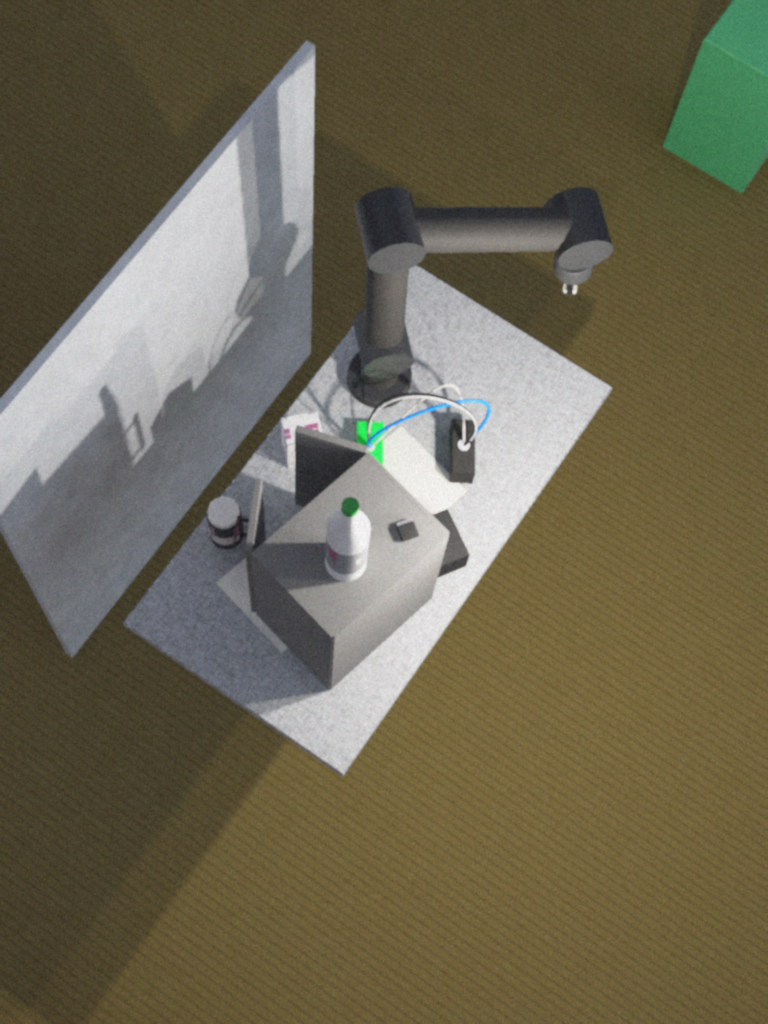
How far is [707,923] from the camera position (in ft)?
12.99

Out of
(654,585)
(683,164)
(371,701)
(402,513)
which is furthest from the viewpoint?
(683,164)

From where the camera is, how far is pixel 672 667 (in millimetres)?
4183

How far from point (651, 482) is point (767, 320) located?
0.62 m

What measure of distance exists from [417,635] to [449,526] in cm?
23.7

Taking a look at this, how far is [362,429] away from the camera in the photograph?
342.3cm

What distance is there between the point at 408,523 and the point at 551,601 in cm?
135.4

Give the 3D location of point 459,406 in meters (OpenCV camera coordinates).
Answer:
(0.152, -0.213, 3.202)

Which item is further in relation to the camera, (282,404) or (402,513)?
(282,404)

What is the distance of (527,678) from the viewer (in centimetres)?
415.4

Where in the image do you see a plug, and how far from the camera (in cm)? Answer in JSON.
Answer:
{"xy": [407, 530], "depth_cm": 295.0}

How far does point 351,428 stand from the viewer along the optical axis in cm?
346.7

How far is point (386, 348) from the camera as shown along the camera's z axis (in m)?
3.27

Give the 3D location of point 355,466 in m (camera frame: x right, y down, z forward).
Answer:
(-0.054, -0.086, 2.999)

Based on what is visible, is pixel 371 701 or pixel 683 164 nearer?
pixel 371 701

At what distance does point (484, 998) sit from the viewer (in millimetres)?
3873

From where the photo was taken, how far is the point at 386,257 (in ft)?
9.40

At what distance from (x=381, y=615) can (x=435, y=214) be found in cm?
76.7

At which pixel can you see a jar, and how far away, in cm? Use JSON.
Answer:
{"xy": [224, 523], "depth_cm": 322.7}
